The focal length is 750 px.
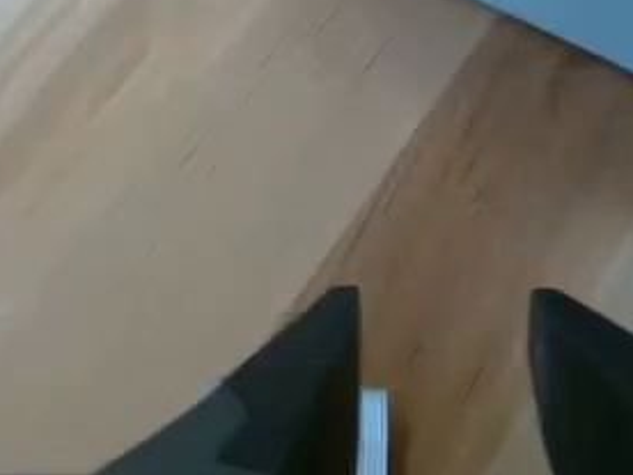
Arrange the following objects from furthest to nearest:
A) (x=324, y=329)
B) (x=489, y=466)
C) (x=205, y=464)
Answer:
(x=489, y=466) > (x=324, y=329) > (x=205, y=464)

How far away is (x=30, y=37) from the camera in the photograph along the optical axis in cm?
16.5

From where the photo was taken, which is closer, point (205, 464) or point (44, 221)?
point (205, 464)

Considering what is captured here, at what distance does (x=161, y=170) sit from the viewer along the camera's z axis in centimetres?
15.2

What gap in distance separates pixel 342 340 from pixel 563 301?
0.109 ft

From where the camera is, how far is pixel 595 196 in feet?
0.449

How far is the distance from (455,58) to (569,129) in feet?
0.091

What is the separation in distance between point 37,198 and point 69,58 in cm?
3.2

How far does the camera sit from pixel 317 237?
0.143 metres

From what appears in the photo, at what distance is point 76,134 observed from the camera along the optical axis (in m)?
0.157

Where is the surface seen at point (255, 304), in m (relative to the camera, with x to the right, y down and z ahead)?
(-0.011, 0.012, 0.141)

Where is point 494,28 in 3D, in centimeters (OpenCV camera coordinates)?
(3.7, -4.3, 15.0)

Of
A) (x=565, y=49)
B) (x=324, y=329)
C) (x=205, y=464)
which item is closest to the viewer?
(x=205, y=464)

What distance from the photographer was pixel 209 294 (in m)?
0.142

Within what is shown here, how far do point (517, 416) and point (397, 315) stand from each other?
2.7 cm

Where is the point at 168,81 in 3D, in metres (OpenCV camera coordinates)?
(-0.031, -0.033, 0.157)

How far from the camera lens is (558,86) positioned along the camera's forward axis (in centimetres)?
14.4

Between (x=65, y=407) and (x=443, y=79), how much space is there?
9.5cm

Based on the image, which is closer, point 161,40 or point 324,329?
point 324,329

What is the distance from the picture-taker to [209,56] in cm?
15.8

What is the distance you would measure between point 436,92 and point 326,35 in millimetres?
27

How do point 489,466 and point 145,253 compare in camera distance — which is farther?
point 145,253

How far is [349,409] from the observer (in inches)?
3.66
